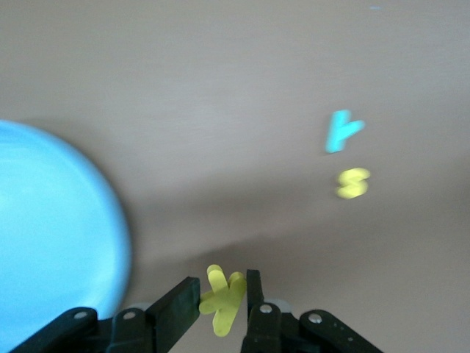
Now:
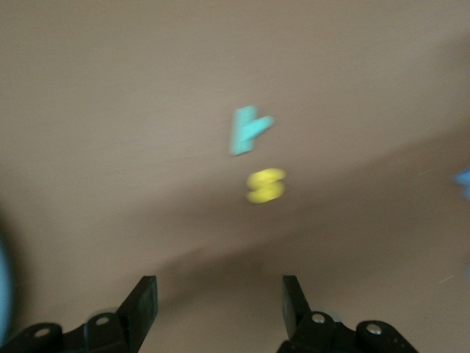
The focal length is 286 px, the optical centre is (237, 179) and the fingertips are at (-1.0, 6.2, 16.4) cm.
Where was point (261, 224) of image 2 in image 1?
[345, 218]
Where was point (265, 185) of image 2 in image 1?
[352, 182]
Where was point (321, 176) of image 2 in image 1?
[402, 178]
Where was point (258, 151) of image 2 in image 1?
[349, 151]
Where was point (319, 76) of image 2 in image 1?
[410, 86]
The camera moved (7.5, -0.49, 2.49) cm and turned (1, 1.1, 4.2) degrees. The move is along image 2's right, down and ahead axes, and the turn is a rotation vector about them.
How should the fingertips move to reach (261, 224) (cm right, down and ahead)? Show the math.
Same point in image 1: (345, 218)
Lens distortion: small
Without the rotation = (345, 218) rotated by (-1, -1.1, -4.2) degrees = (342, 215)
Parallax in x = 342 - 261 = 81 px
Pixels from centre = 342 - 237 = 105 px
Depth = (focal length * move right - pixels from centre * move ahead) / parallax = (286 * 7.5 - 105 * 2.49) / 81 = (2145 - 261.45) / 81 = 1883.55 / 81 = 23.3 cm
Right of the camera = (x - centre x) * depth / focal length = (261 - 237) * 23.3 / 286 = 2.0 cm
Down from the camera = (y - centre y) * depth / focal length = (224 - 179) * 23.3 / 286 = 3.7 cm
From the fingertips = (right, down, depth) - fingertips = (2.0, 3.7, 23.3) - (-1.0, 6.2, 16.4) = (3.0, -2.5, 6.9) cm
Between the fingers? no
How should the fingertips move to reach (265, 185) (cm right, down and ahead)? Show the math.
Same point in image 1: (352, 182)
Lens distortion: small
Without the rotation = (352, 182) rotated by (-1, -1.1, -4.2) degrees = (346, 179)
Parallax in x = 346 - 265 = 81 px
Pixels from centre = 346 - 237 = 109 px
Depth = (focal length * move right - pixels from centre * move ahead) / parallax = (286 * 7.5 - 109 * 2.49) / 81 = (2145 - 271.41) / 81 = 1873.59 / 81 = 23.1 cm
Right of the camera = (x - centre x) * depth / focal length = (265 - 237) * 23.1 / 286 = 2.3 cm
Down from the camera = (y - centre y) * depth / focal length = (185 - 179) * 23.1 / 286 = 0.5 cm
From the fingertips = (right, down, depth) - fingertips = (2.3, 0.5, 23.1) - (-1.0, 6.2, 16.4) = (3.3, -5.7, 6.7) cm
Between the fingers? no
